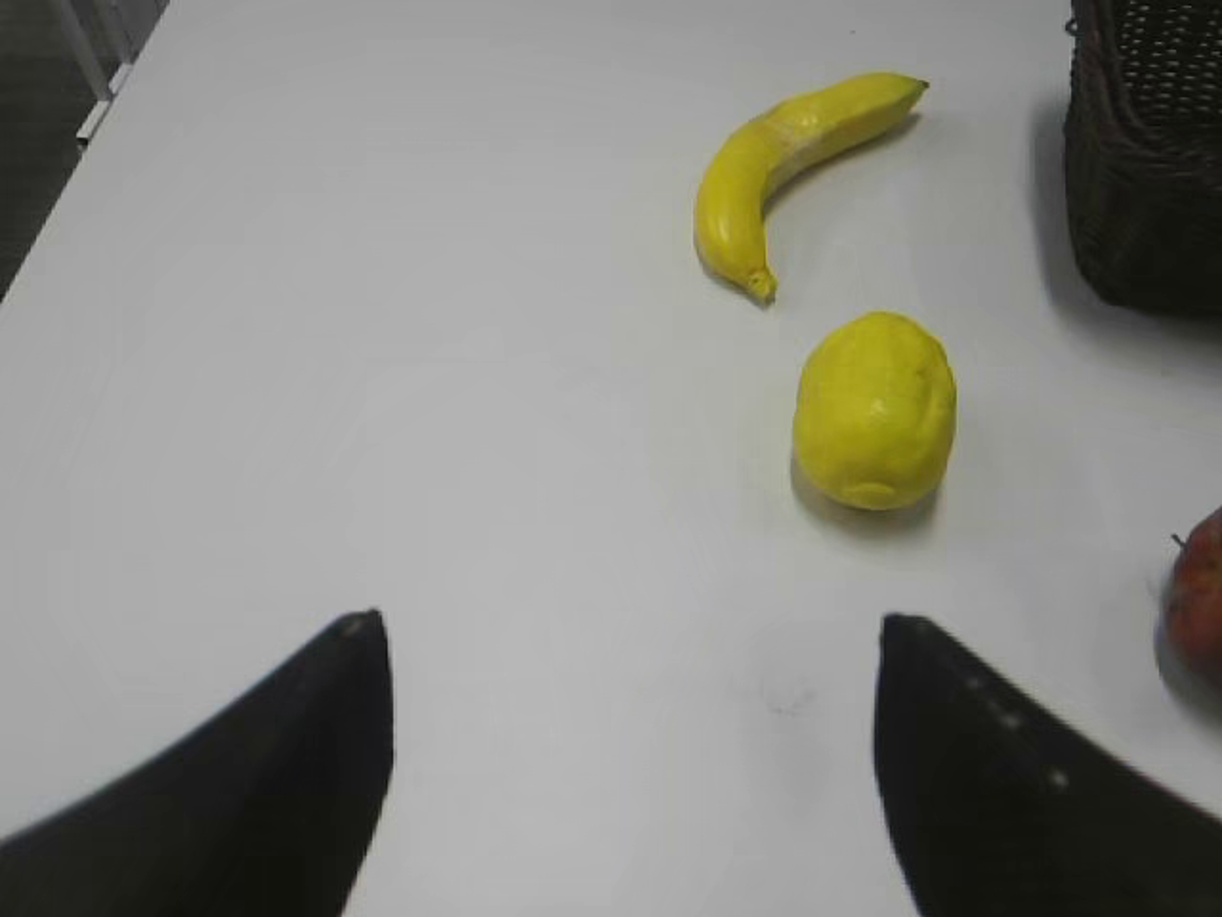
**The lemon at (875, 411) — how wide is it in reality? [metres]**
0.056 metres or so.

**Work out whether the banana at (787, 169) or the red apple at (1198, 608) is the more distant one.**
That's the banana.

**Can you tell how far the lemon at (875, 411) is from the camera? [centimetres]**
33.3 centimetres from the camera.

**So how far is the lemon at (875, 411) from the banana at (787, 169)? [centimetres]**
19.1 centimetres or so.

